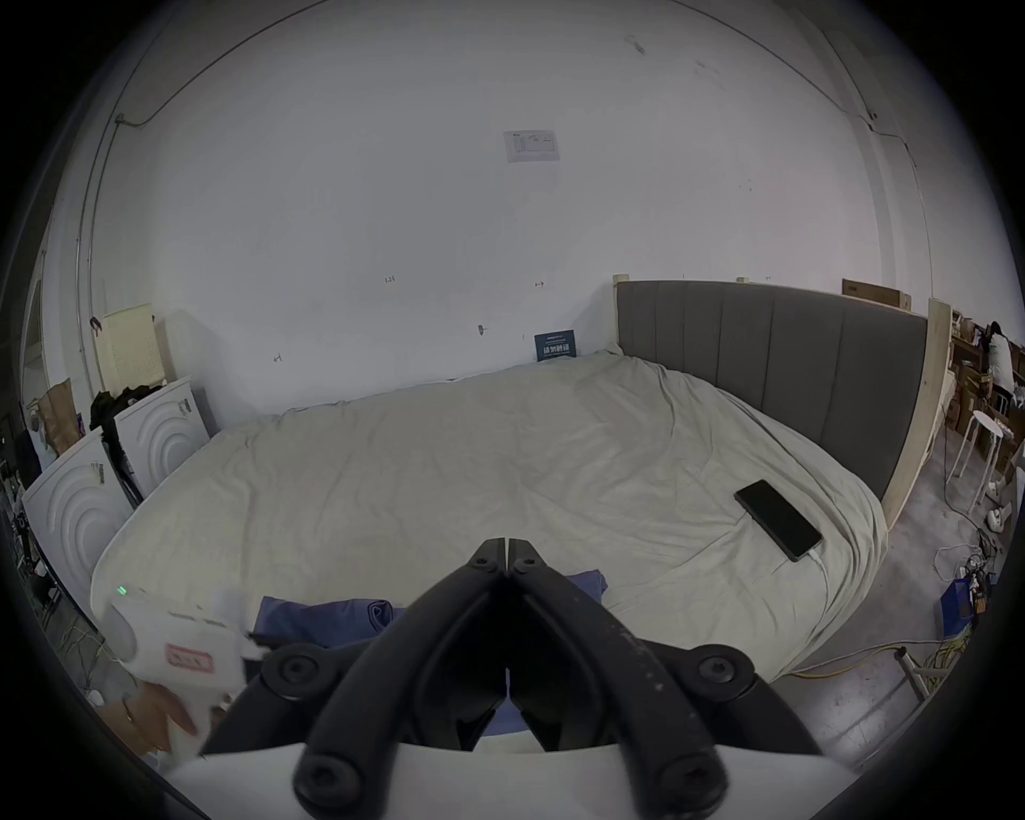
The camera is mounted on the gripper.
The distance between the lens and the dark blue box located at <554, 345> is 51 inches.
